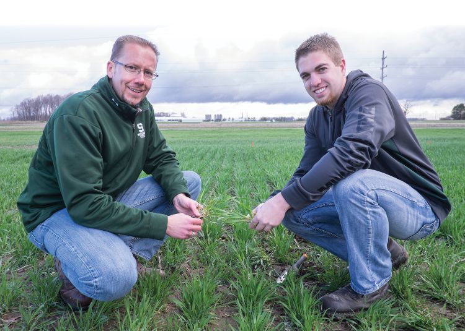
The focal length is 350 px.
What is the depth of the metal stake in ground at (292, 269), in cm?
254.5
